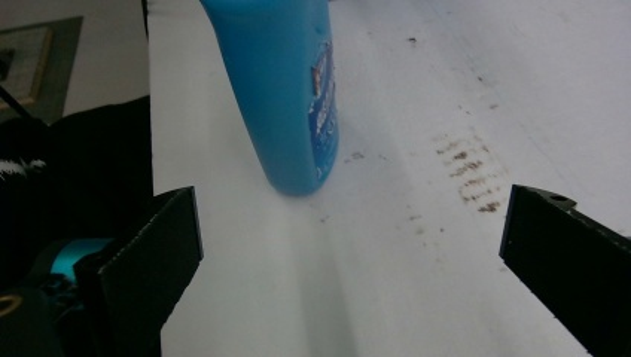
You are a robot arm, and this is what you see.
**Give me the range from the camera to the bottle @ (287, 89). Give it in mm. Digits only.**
159

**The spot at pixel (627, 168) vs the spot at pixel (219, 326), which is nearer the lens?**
spot at pixel (219, 326)

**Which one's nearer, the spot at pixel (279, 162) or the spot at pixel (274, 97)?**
spot at pixel (274, 97)

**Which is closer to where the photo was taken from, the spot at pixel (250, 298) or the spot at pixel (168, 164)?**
spot at pixel (250, 298)

